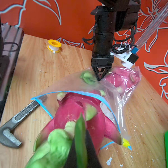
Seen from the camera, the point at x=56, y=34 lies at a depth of 49.8 cm.
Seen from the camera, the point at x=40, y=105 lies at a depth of 24.3 cm.
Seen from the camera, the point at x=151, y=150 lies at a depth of 29.7 cm.
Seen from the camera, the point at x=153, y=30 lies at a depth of 61.9 cm.
